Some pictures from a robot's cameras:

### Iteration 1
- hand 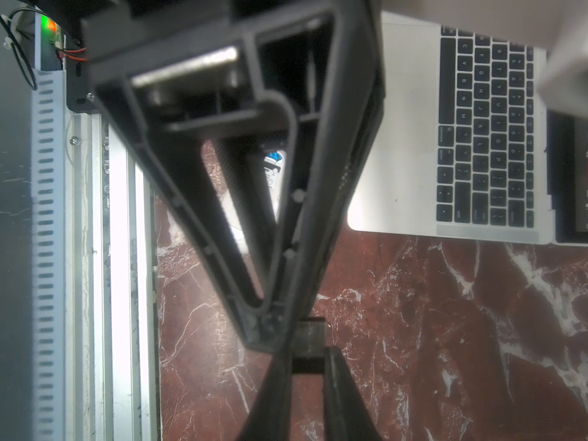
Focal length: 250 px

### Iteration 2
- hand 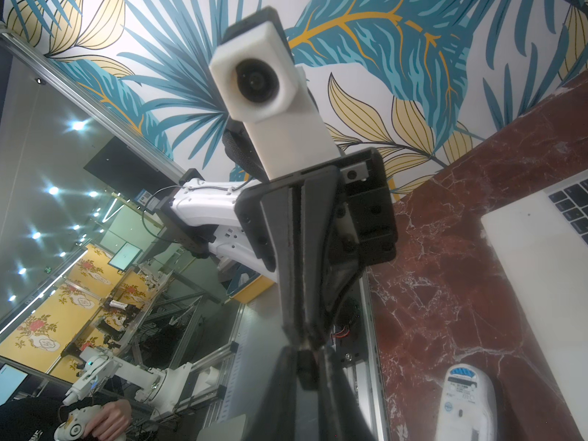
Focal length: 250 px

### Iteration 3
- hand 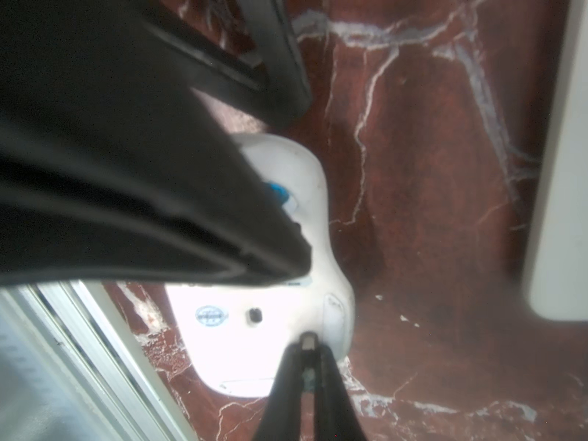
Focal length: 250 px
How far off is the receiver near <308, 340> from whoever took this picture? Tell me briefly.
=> Somewhere near 8.8 centimetres.
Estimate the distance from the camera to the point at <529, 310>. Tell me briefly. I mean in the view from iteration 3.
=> It's roughly 9.7 centimetres from the lens.
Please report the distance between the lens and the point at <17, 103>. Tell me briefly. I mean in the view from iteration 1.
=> The camera is 30.6 centimetres from the point at <17, 103>.
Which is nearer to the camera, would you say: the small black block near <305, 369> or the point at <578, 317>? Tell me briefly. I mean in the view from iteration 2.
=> Going with the small black block near <305, 369>.
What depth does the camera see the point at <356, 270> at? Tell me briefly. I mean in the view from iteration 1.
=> Looks like 26.7 centimetres.
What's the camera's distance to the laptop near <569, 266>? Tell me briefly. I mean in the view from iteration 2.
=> Close to 30.1 centimetres.
